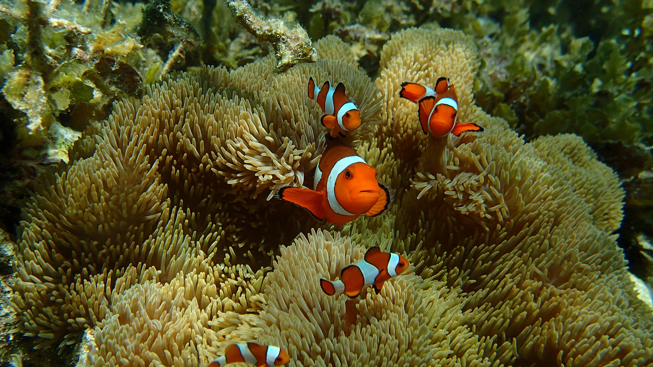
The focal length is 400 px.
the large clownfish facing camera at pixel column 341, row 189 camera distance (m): 0.20
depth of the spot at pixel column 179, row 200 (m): 0.24
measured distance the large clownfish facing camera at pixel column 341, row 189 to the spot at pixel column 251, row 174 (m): 0.06
